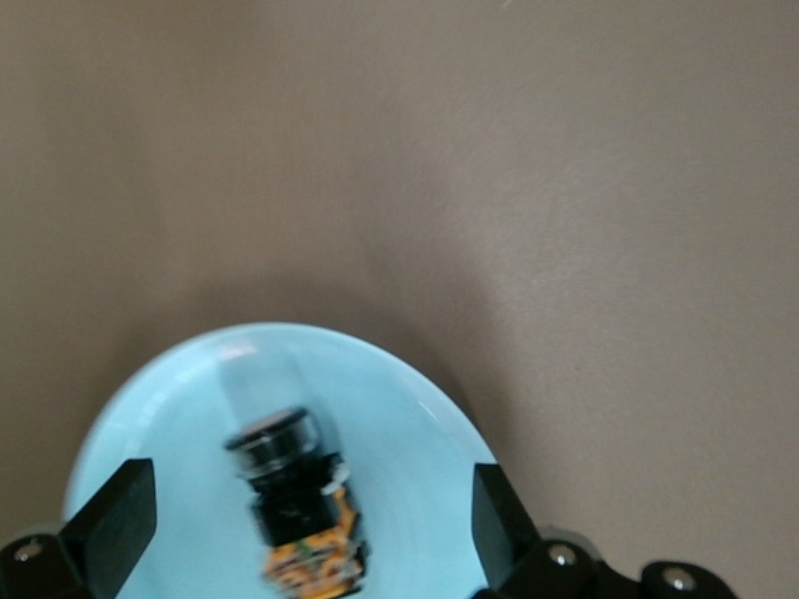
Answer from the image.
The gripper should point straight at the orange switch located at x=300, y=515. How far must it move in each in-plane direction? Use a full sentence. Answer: The in-plane displacement between the gripper axis and the orange switch located at x=300, y=515 amounts to 0.8 cm to the left and 2.8 cm down.
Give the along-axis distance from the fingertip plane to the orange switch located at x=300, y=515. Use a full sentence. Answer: The remaining forward travel before the fingers are even with the orange switch located at x=300, y=515 is 2.6 cm.
